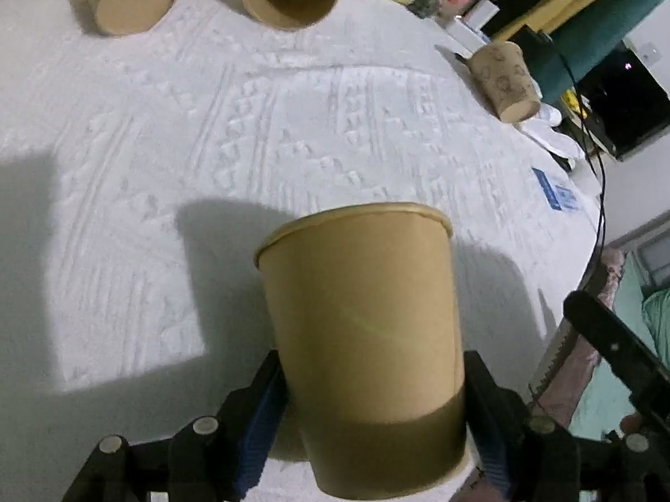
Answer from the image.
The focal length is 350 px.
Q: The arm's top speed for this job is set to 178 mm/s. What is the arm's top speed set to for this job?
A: 178 mm/s
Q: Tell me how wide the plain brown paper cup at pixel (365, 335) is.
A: 54 mm or so.
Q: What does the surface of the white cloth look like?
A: It has a raised, textured pattern of lines and zigzags.
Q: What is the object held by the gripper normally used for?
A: It is normally used for holding drinks.
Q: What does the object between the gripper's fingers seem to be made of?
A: Brown paper or cardboard
